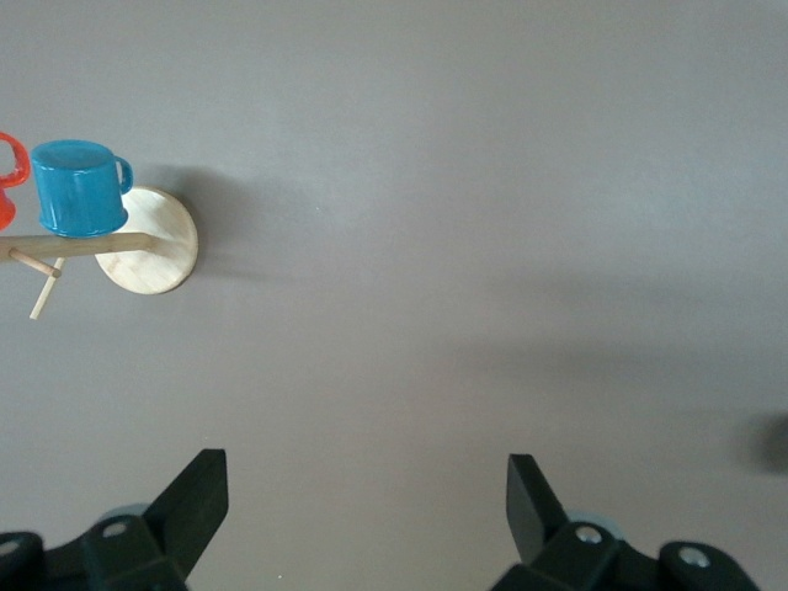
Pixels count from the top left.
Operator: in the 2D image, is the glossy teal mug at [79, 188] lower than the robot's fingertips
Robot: No.
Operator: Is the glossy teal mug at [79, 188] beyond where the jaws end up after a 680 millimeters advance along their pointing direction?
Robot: No
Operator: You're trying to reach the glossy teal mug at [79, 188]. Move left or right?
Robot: I'd say left.
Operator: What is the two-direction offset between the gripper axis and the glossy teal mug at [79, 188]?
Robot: You'd move 280 millimeters left and 140 millimeters up.
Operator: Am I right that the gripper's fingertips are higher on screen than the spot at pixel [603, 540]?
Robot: Yes.
